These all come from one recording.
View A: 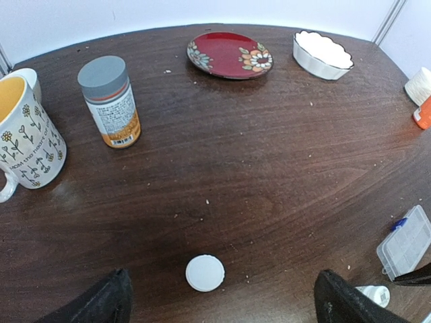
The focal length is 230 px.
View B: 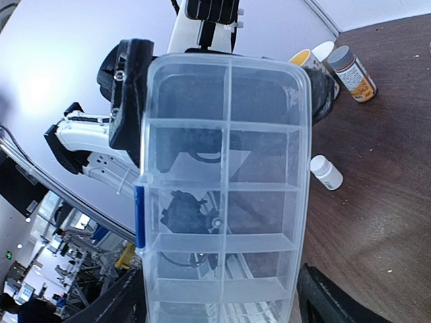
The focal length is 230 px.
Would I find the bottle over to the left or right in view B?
Right.
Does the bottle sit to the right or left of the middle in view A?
Left.
